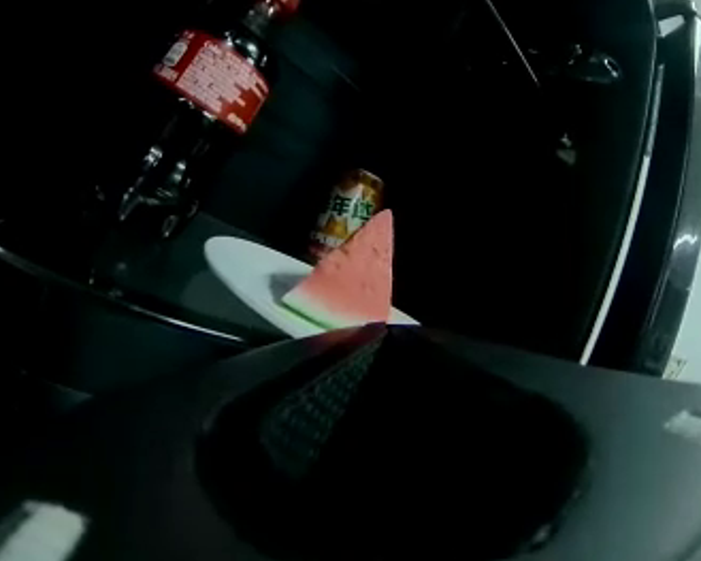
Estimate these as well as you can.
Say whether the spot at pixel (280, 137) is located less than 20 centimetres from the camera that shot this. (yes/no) No.
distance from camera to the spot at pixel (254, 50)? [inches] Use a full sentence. The distance between the lens and the spot at pixel (254, 50) is 5.1 inches.
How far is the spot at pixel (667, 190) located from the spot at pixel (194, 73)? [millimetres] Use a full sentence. The spot at pixel (194, 73) lies at a distance from the spot at pixel (667, 190) of about 319 millimetres.
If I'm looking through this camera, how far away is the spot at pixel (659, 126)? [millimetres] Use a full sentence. From where the picture was taken, the spot at pixel (659, 126) is about 170 millimetres away.
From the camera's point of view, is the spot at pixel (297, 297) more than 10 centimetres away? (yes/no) Yes.
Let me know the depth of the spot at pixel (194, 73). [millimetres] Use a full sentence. The camera sees the spot at pixel (194, 73) at a depth of 119 millimetres.
